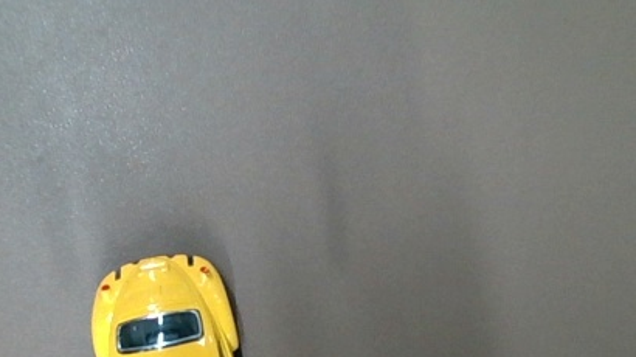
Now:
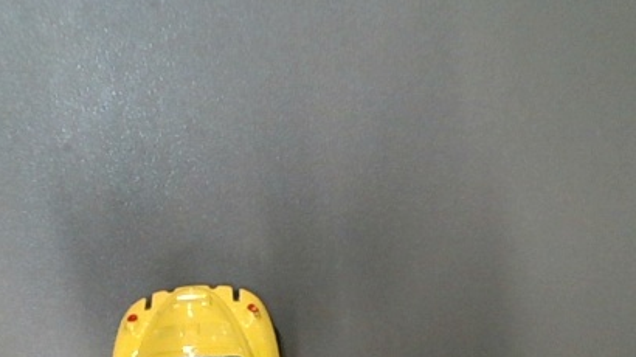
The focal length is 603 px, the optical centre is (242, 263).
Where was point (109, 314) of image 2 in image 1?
[89, 294]
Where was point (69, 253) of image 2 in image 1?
[50, 248]
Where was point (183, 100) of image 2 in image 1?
[135, 111]
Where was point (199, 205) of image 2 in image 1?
[155, 199]
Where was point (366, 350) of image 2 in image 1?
[307, 308]
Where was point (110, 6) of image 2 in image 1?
[66, 38]
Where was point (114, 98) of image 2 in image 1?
[76, 115]
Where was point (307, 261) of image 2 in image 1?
[251, 238]
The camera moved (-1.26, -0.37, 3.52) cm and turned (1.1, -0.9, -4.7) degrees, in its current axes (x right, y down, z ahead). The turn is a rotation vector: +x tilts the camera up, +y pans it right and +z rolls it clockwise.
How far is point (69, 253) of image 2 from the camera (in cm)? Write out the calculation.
Same point in image 1: (50, 248)
Lens distortion: small
Without the rotation = (50, 248) rotated by (-1.1, 0.9, 4.7) degrees = (62, 244)
Parallax in y = 244 − 253 = -9 px, too small to triangulate
Estimated depth ≈ 17.9 cm
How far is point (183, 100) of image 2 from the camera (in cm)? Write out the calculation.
Same point in image 1: (135, 111)
Lens distortion: small
Without the rotation = (135, 111) rotated by (-1.1, 0.9, 4.7) degrees = (157, 116)
Parallax in x = 157 − 183 = -26 px
Pixels from centre = 157 − 242 = -85 px
Depth = (focal length × move right − pixels from centre × move ahead) ÷ parallax = (603 × (-1.26) − (-85) × 3.52) ÷ (-26) = (-759.78 − (-299.2)) ÷ (-26) = -460.58 ÷ (-26) = 17.7 cm
